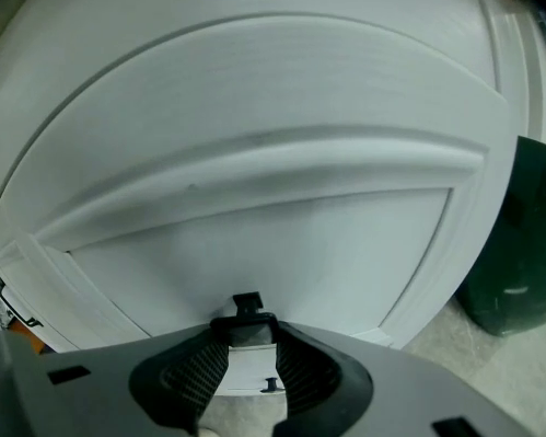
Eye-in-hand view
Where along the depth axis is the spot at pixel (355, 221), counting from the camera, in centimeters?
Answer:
7.4 centimeters.
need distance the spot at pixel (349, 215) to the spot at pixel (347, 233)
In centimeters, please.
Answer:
1.0 centimeters.
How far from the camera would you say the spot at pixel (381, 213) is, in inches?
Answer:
2.9 inches.
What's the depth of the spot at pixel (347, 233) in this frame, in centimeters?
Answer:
7.7 centimeters.
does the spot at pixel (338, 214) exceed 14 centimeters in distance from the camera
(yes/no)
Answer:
No.
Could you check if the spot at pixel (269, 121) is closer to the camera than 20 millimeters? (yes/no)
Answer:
No.
